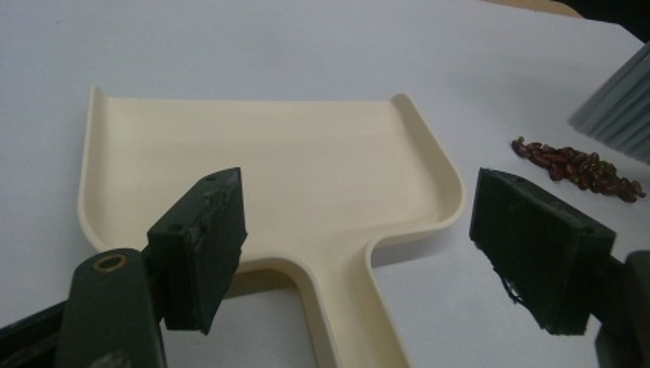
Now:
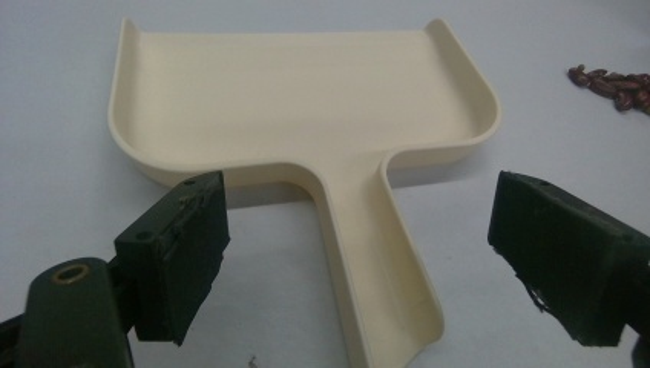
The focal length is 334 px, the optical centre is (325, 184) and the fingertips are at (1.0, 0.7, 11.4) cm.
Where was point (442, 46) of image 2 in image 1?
[407, 120]
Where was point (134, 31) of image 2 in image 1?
[101, 96]
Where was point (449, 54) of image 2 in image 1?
[415, 129]
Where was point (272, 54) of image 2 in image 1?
[246, 123]
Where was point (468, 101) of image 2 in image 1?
[434, 178]
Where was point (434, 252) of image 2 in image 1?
[413, 334]
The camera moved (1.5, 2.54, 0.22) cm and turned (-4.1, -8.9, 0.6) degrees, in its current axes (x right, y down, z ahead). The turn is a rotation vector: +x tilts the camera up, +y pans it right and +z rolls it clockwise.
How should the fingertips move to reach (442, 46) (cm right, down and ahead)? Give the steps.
In image 1: (407, 120)
Lens distortion: small
Without the rotation = (407, 120) rotated by (4.1, 8.9, -0.6) degrees = (466, 89)
Shift in y = 89 − 46 = 43 px
Pixels from centre = 89 − 184 = -95 px
Depth = (focal length × move down − pixels from centre × move ahead) ÷ shift = (334 × 2.54 − (-95) × 0.22) ÷ 43 = (848.36 − (-20.9)) ÷ 43 = 869.26 ÷ 43 = 20.2 cm
Right of the camera = (x − centre x) × depth ÷ focal length = (442 − 325) × 20.2 ÷ 334 = 7.1 cm
Down from the camera = (y − centre y) × depth ÷ focal length = (46 − 184) × 20.2 ÷ 334 = -8.3 cm
Offset = (right, down, depth) − fingertips = (7.1, -8.3, 20.2) − (1.0, 0.7, 11.4) = (6.1, -9.0, 8.8) cm
Between the fingers? no
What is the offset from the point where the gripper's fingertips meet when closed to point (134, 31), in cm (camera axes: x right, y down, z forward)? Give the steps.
In image 1: (101, 96)
Lens distortion: small
Without the rotation = (101, 96) rotated by (4.1, 8.9, -0.6) degrees = (165, 81)
Shift in y = 81 − 31 = 50 px
Pixels from centre = 81 − 184 = -103 px
Depth = (focal length × move down − pixels from centre × move ahead) ÷ shift = (334 × 2.54 − (-103) × 0.22) ÷ 50 = (848.36 − (-22.66)) ÷ 50 = 871.02 ÷ 50 = 17.4 cm
Right of the camera ≈ -10.1 cm
Down from the camera ≈ -8.1 cm
Offset = (right, down, depth) − fingertips = (-10.1, -8.1, 17.4) − (1.0, 0.7, 11.4) = (-11.1, -8.8, 6.0) cm
Between the fingers? no
